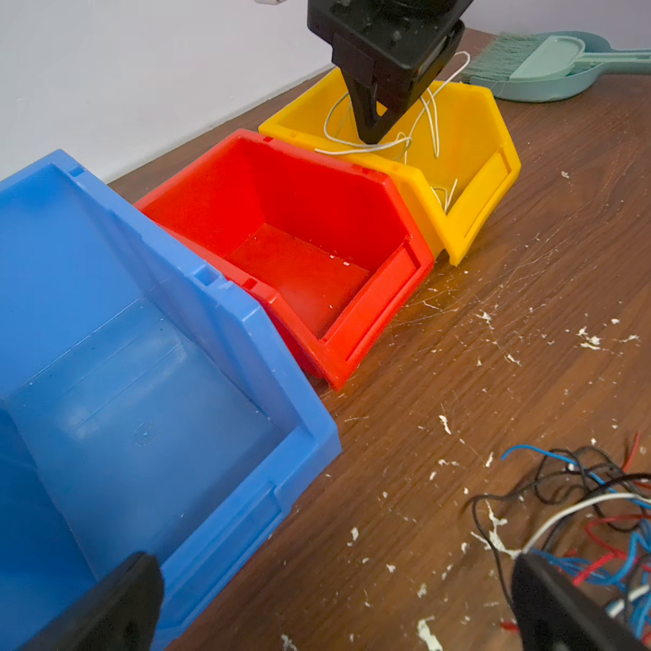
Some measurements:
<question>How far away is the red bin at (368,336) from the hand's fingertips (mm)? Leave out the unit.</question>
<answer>152</answer>
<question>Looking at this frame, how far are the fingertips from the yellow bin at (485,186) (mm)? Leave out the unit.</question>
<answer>287</answer>
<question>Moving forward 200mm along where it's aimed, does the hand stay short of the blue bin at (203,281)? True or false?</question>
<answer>False</answer>
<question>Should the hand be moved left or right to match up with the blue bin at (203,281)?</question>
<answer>left</answer>
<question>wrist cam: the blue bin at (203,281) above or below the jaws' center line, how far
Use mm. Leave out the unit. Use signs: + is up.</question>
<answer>41</answer>
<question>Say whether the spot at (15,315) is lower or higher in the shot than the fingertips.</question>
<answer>Higher</answer>
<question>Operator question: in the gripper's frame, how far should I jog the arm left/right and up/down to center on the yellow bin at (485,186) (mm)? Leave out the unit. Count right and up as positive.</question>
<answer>123, 68</answer>
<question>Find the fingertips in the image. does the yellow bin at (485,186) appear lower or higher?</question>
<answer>Higher</answer>
